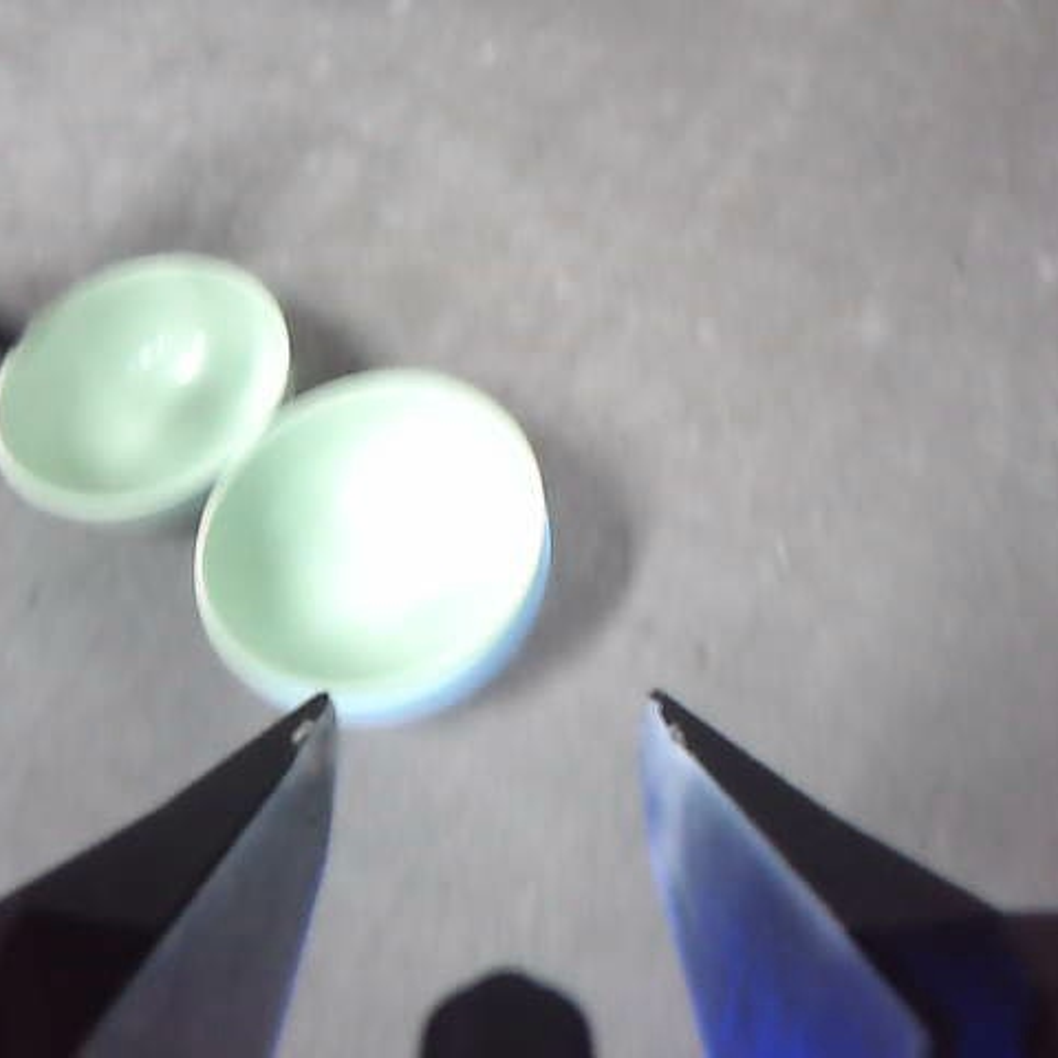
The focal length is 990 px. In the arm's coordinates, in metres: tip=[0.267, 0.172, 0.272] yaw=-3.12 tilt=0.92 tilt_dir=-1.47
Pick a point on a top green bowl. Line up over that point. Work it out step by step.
Top green bowl: pixel (144, 384)
Going straight down, the gripper lands at: (558, 978)
Offset right in the image ~ -0.196 m
Offset up in the image ~ 0.269 m
Image right, in the arm's axes = (cos(yaw), sin(yaw)) = (cos(-3.12), sin(-3.12)) = (-1.000, -0.022)
Image up, in the arm's axes = (-sin(yaw), cos(yaw)) = (0.022, -1.000)
Move = offset right * image right + offset up * image up = -0.196 * (-1.000, -0.022) + 0.269 * (0.022, -1.000) = (0.202, -0.265) m
Target = tip + move = (0.267, 0.172) + (0.202, -0.265) = (0.469, -0.093) m
Distance to move = sqrt(0.202**2 + (-0.265)**2) = 0.333 m
Lined up before the move (within 0.02 m)? 0.333 >= 0.02, so no
